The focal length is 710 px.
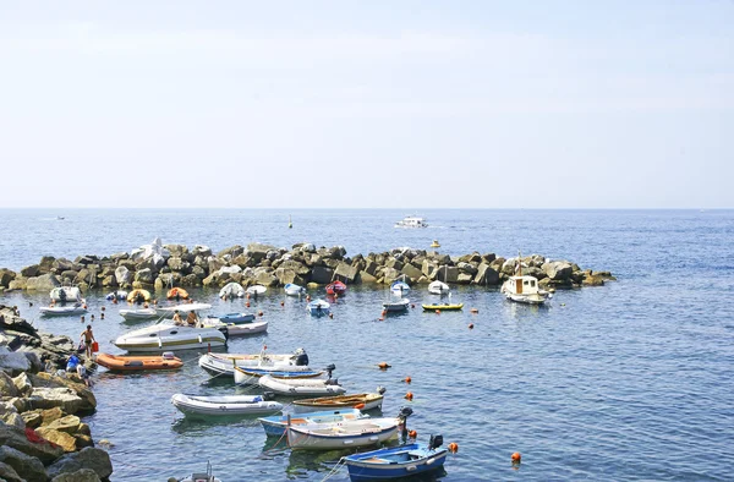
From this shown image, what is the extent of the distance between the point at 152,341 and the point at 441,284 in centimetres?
3611

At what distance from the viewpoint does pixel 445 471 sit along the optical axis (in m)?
27.6

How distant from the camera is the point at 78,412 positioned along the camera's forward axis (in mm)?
33625

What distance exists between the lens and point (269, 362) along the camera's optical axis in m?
42.2

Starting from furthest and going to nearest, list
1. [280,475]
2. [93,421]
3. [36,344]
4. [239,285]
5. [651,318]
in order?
[239,285] > [651,318] > [36,344] > [93,421] > [280,475]

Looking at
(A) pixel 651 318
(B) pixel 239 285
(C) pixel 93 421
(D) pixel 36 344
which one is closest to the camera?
(C) pixel 93 421

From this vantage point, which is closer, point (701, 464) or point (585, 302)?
point (701, 464)

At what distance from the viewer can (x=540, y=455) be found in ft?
95.4

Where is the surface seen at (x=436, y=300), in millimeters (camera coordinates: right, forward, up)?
(7081, 72500, -6078)

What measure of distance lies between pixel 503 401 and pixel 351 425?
945 cm

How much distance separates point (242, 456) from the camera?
29172 mm

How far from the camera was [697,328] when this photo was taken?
5584 centimetres

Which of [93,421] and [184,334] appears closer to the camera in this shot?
[93,421]

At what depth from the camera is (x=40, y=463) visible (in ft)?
75.6

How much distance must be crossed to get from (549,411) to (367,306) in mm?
35177

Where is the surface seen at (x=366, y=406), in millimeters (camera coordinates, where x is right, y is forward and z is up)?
(-30, 34531, -8088)

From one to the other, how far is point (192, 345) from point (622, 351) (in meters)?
29.5

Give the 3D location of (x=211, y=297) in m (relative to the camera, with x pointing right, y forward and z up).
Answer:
(-16.03, 72.75, -5.85)

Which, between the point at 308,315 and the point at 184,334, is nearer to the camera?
the point at 184,334

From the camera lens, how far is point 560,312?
6494 centimetres

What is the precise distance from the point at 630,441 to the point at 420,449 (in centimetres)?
976

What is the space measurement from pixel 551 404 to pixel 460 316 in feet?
89.6

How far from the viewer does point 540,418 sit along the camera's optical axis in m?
33.6
